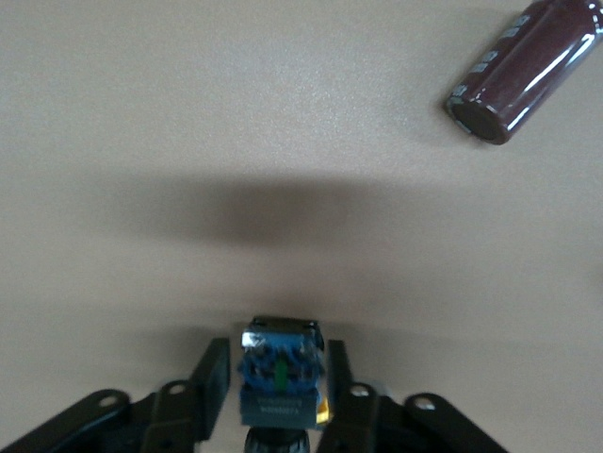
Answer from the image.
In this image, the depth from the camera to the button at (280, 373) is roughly 15.1 cm.
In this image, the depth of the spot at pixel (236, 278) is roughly 17.3 cm.
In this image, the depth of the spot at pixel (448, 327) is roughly 17.6 cm.
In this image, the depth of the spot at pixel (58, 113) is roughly 16.0 cm.
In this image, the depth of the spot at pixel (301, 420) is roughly 15.1 cm.
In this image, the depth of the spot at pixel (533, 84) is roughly 13.2 cm.
